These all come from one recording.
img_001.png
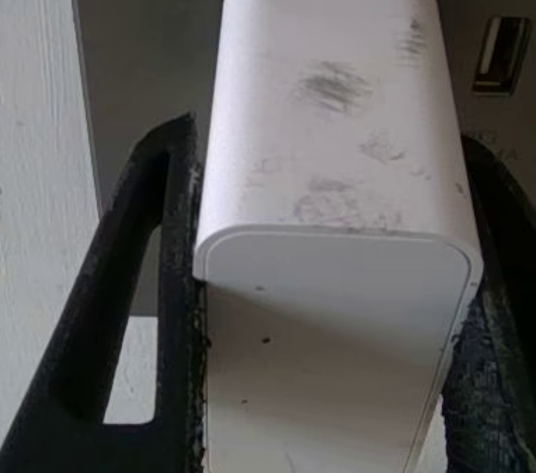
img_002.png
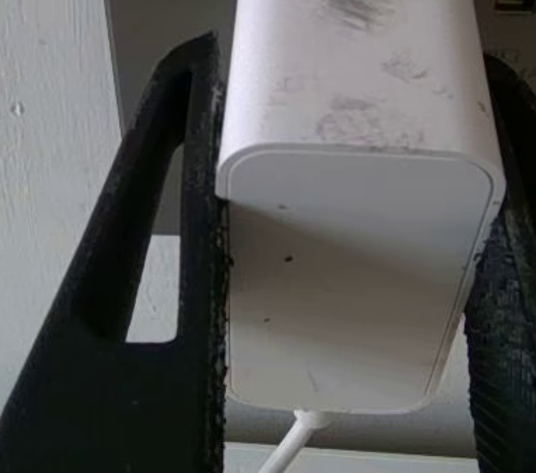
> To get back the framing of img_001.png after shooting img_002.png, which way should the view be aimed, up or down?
up
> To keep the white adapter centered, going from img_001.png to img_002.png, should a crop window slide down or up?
up
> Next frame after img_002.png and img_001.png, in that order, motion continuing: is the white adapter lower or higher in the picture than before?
lower
